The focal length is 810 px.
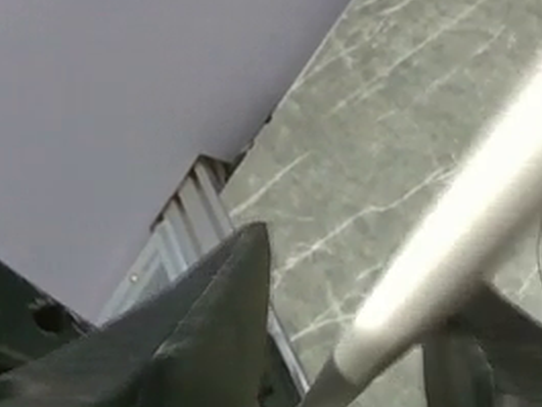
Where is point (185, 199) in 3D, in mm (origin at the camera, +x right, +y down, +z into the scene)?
(-79, -5, 771)

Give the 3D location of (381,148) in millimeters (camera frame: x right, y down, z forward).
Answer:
(81, -40, 583)

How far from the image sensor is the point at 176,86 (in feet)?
2.285

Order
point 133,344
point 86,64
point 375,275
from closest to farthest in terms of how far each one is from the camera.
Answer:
point 133,344, point 375,275, point 86,64

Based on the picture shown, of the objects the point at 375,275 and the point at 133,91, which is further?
the point at 133,91

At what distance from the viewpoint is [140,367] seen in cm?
8.5

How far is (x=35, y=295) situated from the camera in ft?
0.667

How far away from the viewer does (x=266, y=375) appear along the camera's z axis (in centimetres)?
61.6

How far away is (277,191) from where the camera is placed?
670mm

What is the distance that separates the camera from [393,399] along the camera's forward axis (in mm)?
524

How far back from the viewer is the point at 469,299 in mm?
102

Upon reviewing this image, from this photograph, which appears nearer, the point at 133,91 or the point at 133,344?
the point at 133,344

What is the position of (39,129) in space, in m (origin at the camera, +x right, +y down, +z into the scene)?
(-0.187, -0.061, 0.681)

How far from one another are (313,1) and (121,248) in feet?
0.992

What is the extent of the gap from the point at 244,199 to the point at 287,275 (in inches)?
3.83

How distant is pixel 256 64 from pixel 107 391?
0.646m

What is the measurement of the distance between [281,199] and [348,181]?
0.077 meters

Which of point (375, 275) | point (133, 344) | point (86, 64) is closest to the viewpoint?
point (133, 344)

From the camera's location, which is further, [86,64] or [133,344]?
[86,64]

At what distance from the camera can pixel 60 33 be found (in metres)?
0.630

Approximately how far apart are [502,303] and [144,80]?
608 millimetres

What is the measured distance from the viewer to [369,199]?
582mm

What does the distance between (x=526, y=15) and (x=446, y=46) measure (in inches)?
2.63
